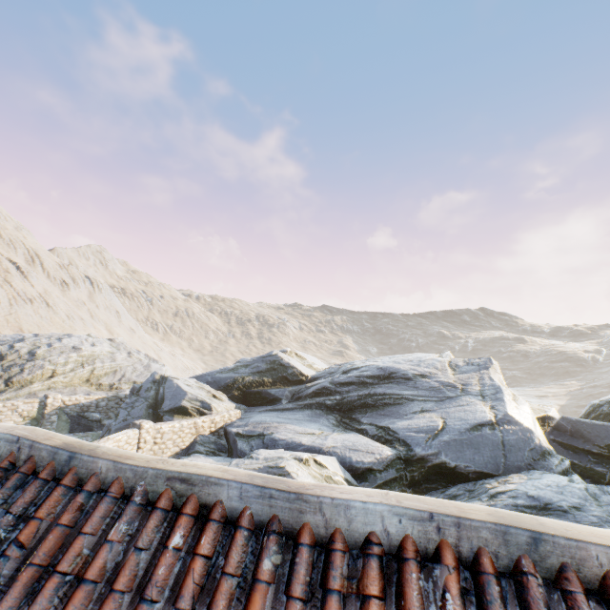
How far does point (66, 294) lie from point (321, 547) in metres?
85.1

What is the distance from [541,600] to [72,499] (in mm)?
2717

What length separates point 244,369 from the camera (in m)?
22.4

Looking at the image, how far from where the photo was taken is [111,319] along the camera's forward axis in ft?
249

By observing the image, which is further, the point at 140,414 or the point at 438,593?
the point at 140,414

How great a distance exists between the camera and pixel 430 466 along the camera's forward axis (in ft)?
37.7

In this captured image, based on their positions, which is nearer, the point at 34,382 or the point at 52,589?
the point at 52,589

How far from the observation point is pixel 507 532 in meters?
1.60

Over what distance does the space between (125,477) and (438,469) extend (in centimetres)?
1256

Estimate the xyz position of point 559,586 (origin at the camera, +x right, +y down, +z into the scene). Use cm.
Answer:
(123, 136, 148)

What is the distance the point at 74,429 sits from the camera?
18.5 meters

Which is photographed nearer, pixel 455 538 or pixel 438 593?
pixel 438 593

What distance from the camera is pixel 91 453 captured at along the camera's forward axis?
220cm

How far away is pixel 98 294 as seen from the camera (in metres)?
79.1

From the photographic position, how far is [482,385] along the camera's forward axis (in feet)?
51.0

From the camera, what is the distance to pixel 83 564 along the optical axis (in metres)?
1.74

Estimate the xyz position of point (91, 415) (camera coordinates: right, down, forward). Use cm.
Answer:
(-1329, 684, 1894)

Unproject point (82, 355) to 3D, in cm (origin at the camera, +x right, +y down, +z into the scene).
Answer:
(-1856, 417, 2544)

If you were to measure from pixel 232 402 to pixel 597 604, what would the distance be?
2031cm

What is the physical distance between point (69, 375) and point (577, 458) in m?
31.5

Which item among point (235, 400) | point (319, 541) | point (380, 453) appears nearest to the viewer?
point (319, 541)

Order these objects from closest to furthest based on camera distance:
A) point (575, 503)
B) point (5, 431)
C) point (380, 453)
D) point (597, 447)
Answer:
point (5, 431), point (575, 503), point (380, 453), point (597, 447)

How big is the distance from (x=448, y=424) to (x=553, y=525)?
12.6 meters
